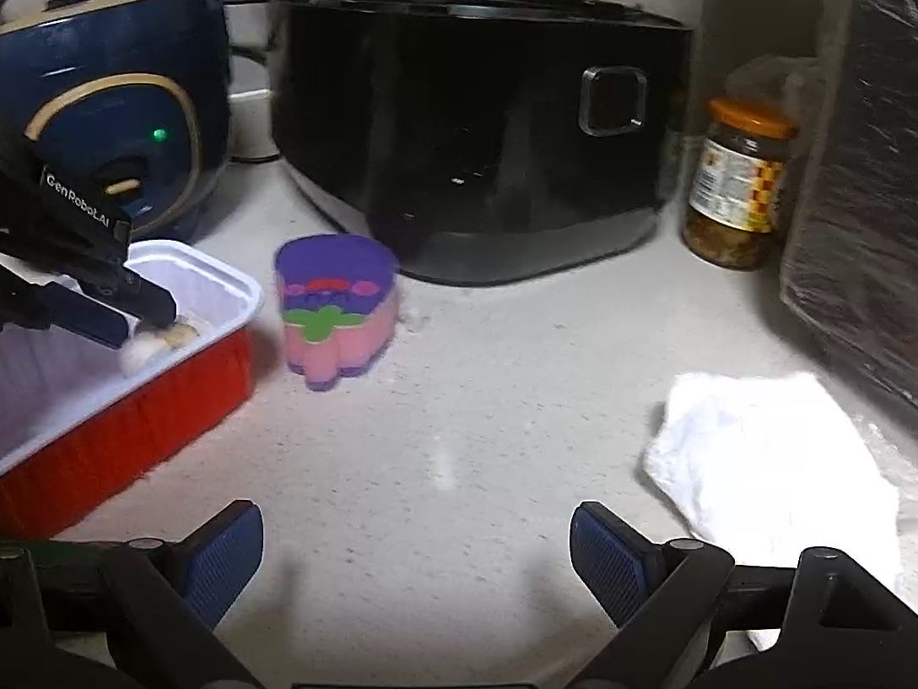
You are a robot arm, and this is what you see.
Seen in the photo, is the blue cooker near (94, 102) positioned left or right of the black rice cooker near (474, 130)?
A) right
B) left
B
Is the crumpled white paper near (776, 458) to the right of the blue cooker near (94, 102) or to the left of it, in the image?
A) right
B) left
A
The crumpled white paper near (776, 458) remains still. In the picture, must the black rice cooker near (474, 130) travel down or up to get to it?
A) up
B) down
B
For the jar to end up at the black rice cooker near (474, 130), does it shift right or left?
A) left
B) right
A
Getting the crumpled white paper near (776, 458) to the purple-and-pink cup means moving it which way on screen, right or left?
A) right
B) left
B
